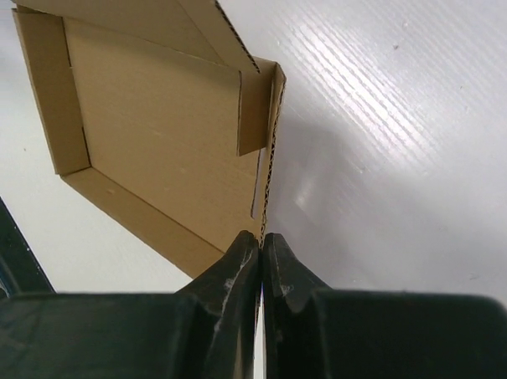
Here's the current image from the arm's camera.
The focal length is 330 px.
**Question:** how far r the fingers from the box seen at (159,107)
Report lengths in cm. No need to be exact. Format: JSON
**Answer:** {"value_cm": 11}

